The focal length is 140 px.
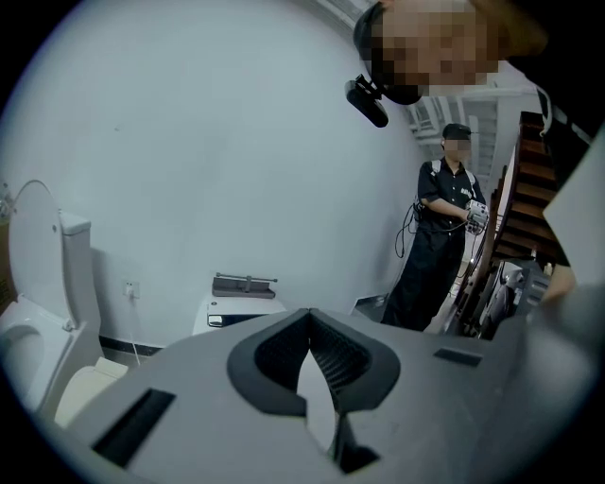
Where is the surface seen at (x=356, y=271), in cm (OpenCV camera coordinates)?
(46.0, 27.2, 119.9)

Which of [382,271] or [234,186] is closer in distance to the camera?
[234,186]

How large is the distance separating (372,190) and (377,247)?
1.823 ft

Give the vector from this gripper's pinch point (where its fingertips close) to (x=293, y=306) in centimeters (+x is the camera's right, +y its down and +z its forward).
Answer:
(-8.0, 37.8, 77.2)

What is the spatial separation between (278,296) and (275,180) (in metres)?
0.639

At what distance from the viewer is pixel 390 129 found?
3.625 feet

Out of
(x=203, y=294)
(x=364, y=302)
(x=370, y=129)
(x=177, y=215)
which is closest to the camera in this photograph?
(x=177, y=215)

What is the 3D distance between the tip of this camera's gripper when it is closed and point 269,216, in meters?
0.616

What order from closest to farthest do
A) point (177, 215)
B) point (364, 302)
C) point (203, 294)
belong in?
point (177, 215) → point (203, 294) → point (364, 302)

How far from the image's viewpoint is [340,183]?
878 millimetres

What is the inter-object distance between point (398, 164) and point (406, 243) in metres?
1.116

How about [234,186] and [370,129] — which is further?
[370,129]

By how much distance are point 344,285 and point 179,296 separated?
3.645ft

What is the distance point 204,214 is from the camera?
51.5cm

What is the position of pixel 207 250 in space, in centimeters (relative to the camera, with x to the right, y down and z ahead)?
(-42.1, 4.4, 54.9)

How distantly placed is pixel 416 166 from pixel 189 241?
260.9cm

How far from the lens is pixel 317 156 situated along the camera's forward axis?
0.738m

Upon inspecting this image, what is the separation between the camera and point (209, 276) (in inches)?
22.50

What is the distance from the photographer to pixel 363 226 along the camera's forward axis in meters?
1.106

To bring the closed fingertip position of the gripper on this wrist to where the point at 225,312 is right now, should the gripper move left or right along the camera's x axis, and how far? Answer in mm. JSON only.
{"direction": "left", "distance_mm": 298}

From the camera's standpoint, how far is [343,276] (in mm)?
1101

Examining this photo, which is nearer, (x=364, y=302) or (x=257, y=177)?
(x=257, y=177)

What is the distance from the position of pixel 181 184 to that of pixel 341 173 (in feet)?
2.855

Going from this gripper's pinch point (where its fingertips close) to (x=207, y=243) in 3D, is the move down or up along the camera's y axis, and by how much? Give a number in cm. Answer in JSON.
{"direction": "up", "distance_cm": 4.3}

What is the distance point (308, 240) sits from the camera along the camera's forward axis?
83.2 cm

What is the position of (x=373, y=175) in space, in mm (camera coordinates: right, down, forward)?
(575, -547, 1057)

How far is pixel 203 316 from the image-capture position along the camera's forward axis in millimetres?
400
